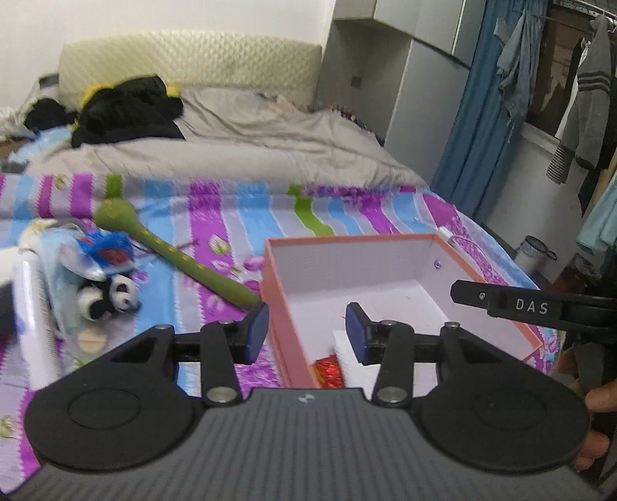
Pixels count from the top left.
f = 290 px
Input: Give the depth of point (535, 360) relative to the camera.
Output: ~0.40 m
Input: Range to point (304, 99)?
Output: ~1.98 m
Input: Tell me how far into the scene point (484, 58) sits, measured from the camera.
Output: ~1.74 m
Input: Point (353, 56) — depth?
Output: ~1.94 m
Input: Nearer to camera: point (343, 385), or point (136, 368)?
Output: Point (136, 368)
Input: Given 0.8 m, is point (523, 190) nearer the camera than that? Reply YES or NO.
Output: NO
Input: What is the direct line distance between point (523, 190) and point (136, 368)?
Output: ~2.57 m
